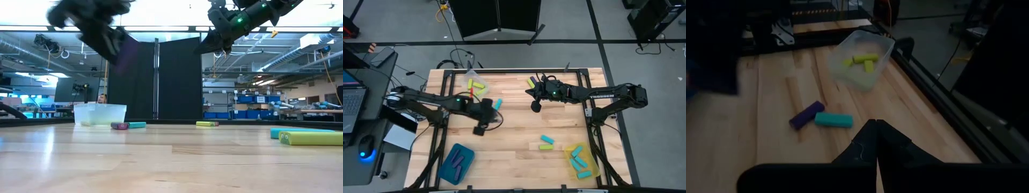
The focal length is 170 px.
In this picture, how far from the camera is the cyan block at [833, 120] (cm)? Around 34.8 centimetres.
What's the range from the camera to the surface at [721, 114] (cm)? Around 35.6 centimetres.
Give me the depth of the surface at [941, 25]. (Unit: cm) Around 286.3 centimetres.
